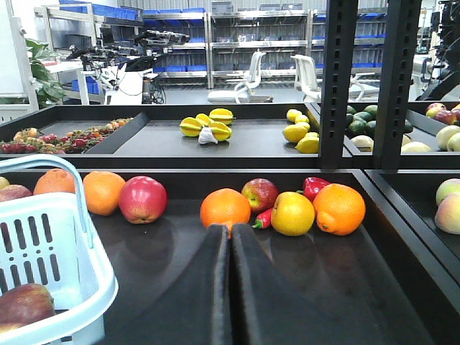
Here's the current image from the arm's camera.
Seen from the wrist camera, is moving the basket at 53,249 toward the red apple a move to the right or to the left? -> right
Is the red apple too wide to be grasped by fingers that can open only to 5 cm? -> yes
